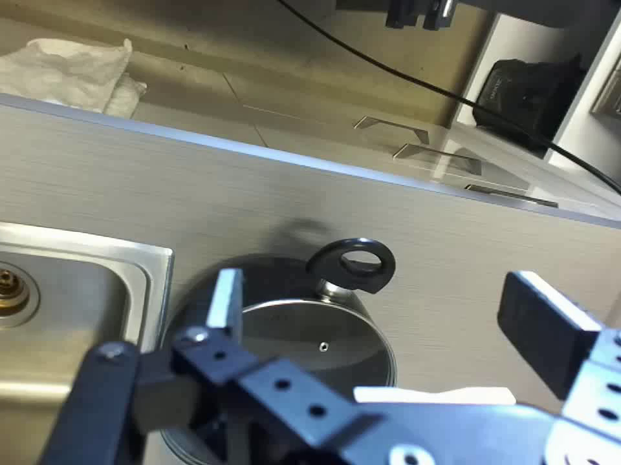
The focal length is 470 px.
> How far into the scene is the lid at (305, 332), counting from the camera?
45.8 cm
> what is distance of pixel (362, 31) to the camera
131.9 cm
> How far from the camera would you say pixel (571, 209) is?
67.3 cm
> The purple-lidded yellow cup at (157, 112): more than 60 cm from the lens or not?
No purple-lidded yellow cup in view, so I can't say.
